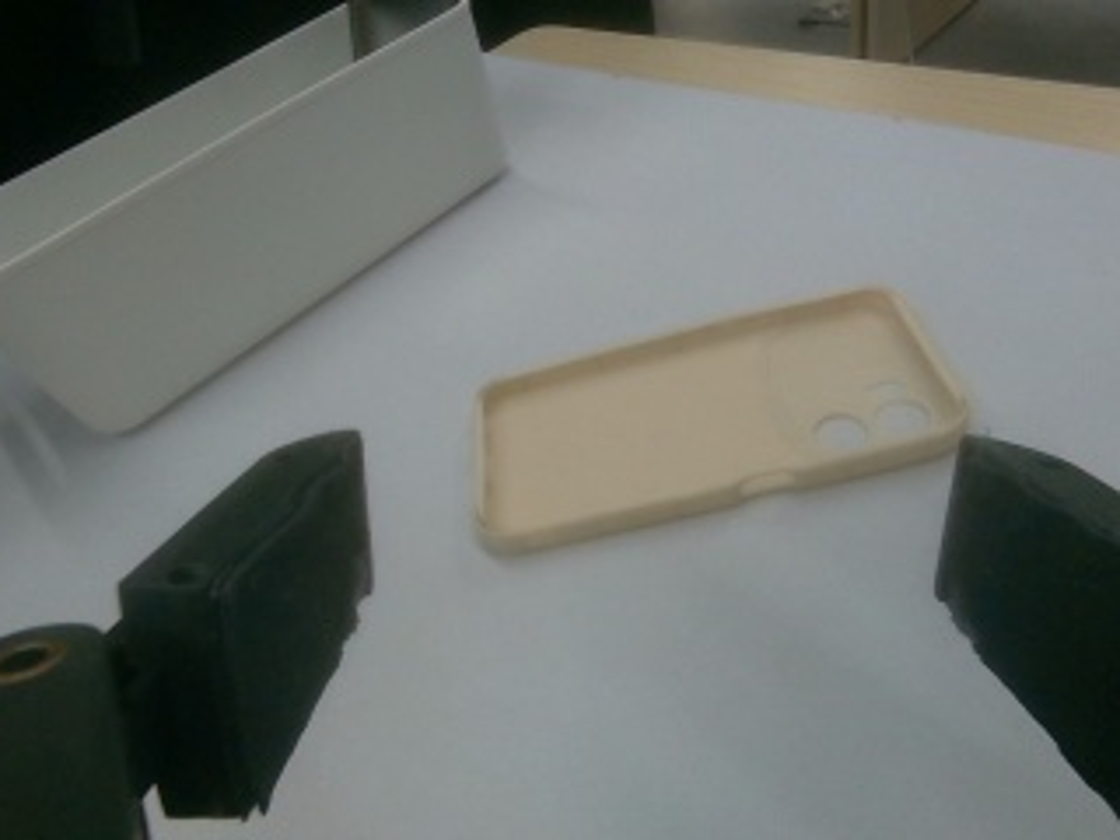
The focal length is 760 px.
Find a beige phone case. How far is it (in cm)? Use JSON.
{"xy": [803, 393], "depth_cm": 27.6}
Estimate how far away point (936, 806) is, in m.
0.181
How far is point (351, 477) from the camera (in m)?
0.088
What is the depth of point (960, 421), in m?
0.246
